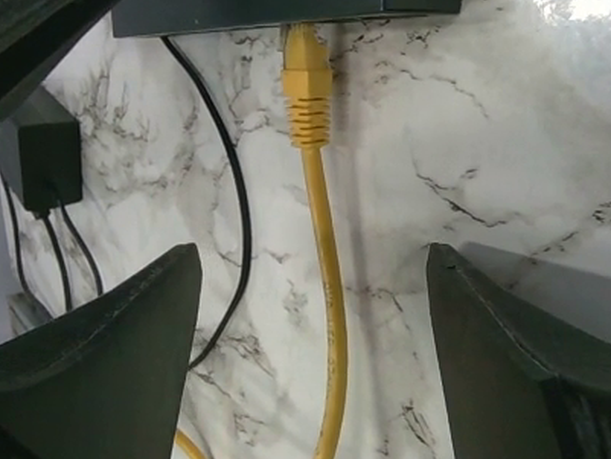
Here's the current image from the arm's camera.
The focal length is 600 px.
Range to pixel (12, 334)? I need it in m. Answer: Estimated at 0.747 m.
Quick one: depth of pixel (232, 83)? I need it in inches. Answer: About 8.7 in from the camera.
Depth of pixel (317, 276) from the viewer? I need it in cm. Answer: The depth is 20.2 cm.
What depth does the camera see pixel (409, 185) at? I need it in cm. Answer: Its depth is about 15.8 cm.
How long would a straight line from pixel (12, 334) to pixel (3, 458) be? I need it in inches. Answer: Around 29.9 in.
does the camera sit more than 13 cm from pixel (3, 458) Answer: Nope.
